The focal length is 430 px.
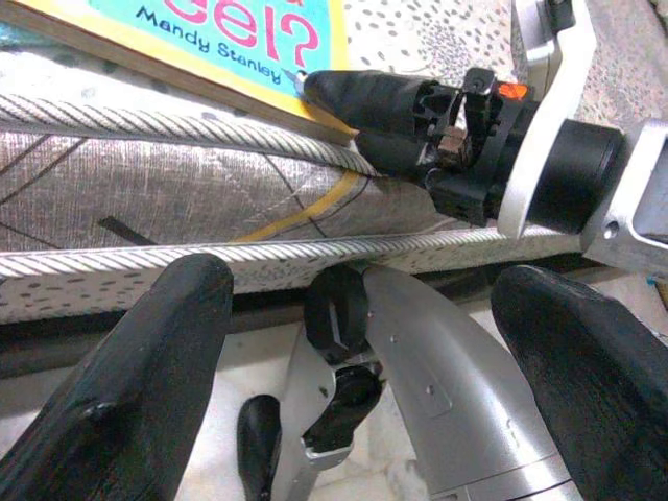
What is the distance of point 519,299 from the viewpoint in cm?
9.3

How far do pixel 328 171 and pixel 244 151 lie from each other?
0.05m

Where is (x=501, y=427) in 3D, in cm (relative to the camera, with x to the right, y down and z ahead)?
(8.7, 9.5, 22.8)

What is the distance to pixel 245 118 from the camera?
20.1 cm

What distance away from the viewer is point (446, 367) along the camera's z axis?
26.6 centimetres

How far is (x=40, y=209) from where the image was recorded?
0.17 m

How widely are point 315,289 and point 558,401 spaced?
305mm

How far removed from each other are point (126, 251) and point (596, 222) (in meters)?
0.20

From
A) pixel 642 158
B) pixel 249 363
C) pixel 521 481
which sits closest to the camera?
pixel 642 158

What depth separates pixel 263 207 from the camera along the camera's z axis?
222 millimetres

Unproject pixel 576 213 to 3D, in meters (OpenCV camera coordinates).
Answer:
(0.095, -0.014, 0.170)

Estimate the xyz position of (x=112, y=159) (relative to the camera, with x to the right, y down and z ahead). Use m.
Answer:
(-0.091, -0.036, 0.170)

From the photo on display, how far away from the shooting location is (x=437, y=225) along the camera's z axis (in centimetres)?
32.0

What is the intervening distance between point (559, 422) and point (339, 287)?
279 millimetres

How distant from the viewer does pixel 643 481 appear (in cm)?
6.0

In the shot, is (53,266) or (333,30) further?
(333,30)

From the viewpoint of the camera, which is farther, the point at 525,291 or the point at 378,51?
the point at 378,51

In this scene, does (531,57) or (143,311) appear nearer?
(143,311)

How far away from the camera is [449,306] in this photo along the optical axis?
316mm

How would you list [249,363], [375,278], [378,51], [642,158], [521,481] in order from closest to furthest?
1. [642,158]
2. [521,481]
3. [378,51]
4. [375,278]
5. [249,363]

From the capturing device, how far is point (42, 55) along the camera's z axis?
157mm

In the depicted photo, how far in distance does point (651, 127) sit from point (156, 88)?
7.68 inches

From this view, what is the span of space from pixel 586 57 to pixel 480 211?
0.236ft
